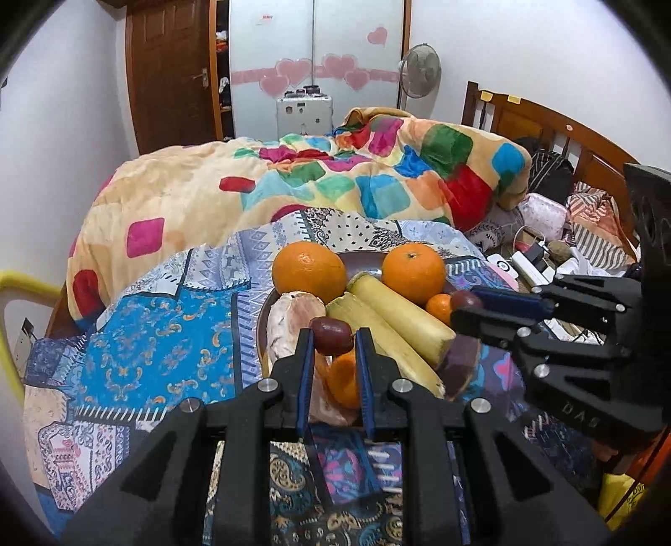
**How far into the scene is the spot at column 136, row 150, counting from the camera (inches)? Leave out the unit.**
68.7

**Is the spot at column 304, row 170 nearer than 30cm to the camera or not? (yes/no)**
no

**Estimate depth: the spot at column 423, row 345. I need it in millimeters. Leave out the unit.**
180

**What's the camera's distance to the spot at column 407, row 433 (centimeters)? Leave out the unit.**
6.2

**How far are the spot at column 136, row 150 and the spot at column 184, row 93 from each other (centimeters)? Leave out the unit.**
72.9

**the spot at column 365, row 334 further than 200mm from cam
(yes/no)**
no

